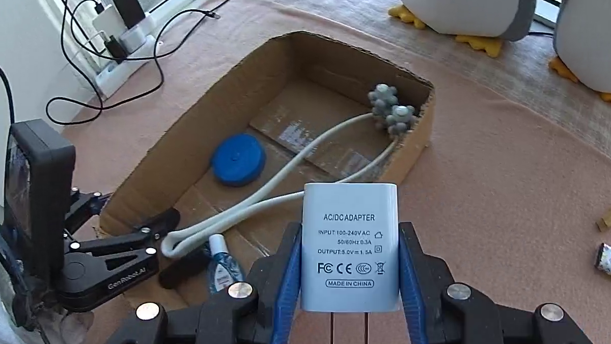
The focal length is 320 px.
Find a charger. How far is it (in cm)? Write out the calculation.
Position in the image: (349, 244)
Endpoints: (302, 247), (398, 247)
Size in the image = 398 - 302 = 96 px
Real size ≈ 3.4 cm
Depth = focal length × real size / size in the image = 320 × 3.4 / 96 = 11.3 cm
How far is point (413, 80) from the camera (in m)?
0.232
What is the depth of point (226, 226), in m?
0.238
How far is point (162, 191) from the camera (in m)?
0.251
